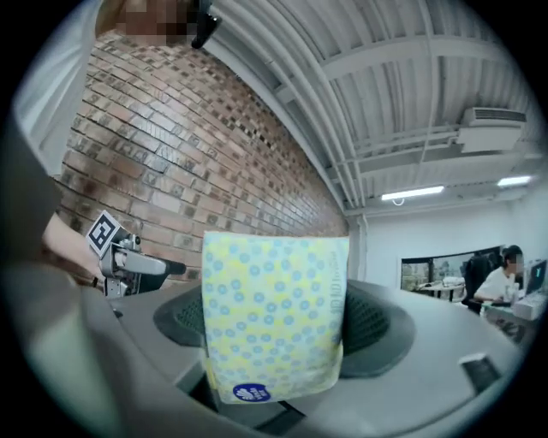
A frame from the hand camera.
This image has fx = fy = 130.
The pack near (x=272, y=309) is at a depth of 2.4 inches.
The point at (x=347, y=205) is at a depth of 117.3 inches.
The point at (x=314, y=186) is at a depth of 60.1 inches.
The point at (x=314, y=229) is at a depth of 55.1 inches.
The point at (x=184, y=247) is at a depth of 17.2 inches.
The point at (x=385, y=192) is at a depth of 95.5 inches.
